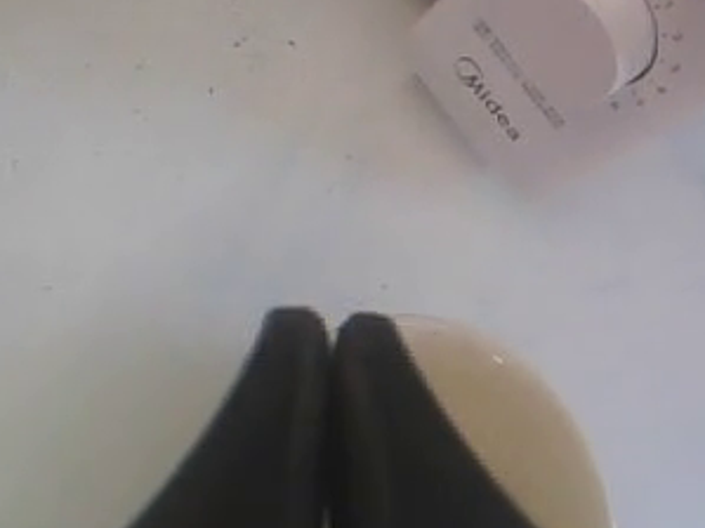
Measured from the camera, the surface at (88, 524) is 36.4 cm away.
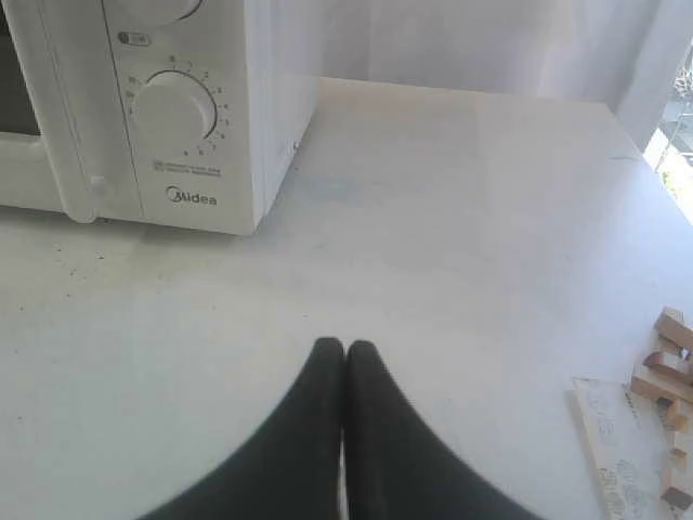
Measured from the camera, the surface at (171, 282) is 37.6 cm away.
